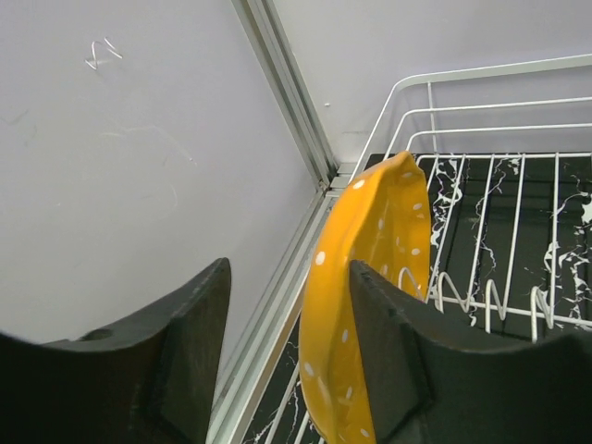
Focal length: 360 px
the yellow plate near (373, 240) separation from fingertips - 6.7 cm
